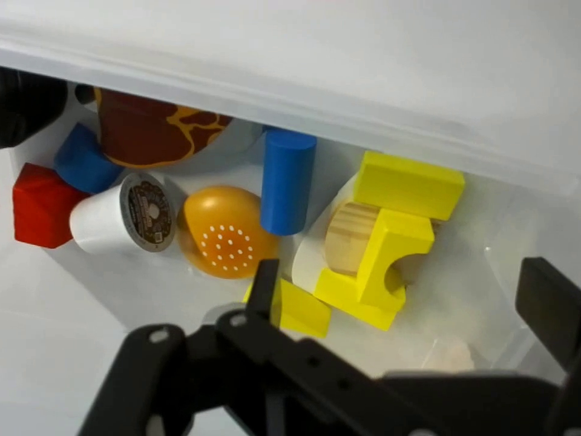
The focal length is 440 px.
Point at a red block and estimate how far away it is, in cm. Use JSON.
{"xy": [46, 198], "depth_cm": 26.7}
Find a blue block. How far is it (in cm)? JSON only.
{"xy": [290, 146], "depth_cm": 23.8}
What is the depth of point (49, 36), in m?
0.244
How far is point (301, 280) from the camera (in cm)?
32.5
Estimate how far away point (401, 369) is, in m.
0.381
